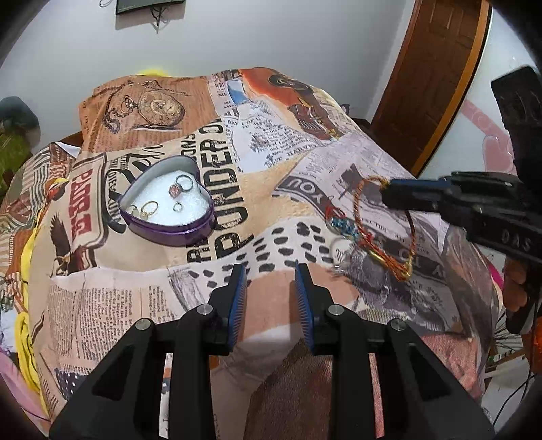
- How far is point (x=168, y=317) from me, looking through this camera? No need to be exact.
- 14 cm
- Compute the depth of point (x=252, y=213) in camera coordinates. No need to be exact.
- 22 cm
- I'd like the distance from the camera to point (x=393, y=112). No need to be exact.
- 160 cm
